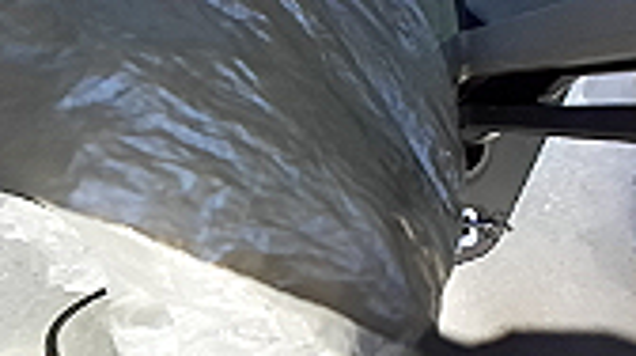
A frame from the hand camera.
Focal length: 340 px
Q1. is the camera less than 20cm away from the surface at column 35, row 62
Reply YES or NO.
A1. YES

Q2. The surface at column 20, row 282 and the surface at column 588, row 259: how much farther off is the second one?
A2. 60cm.

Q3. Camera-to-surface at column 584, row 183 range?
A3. Depth: 113cm.

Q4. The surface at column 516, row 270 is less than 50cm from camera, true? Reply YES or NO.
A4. NO

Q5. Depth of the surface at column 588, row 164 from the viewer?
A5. About 112cm from the camera.

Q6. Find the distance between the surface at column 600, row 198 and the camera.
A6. I'd estimate 116cm.

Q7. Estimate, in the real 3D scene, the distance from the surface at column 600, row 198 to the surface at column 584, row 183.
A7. Straight line: 10cm.

